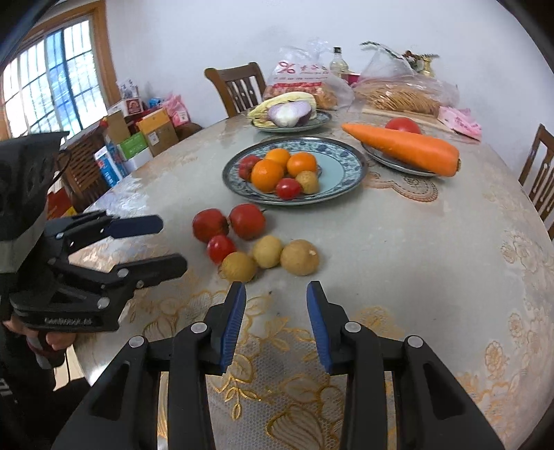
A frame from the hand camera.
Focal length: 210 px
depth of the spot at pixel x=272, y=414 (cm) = 9
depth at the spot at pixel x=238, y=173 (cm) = 24
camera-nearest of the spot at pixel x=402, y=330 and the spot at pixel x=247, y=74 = spot at pixel x=402, y=330
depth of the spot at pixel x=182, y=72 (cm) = 125
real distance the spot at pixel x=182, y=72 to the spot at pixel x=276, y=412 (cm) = 199
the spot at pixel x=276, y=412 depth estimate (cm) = 9
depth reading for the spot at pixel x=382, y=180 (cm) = 24
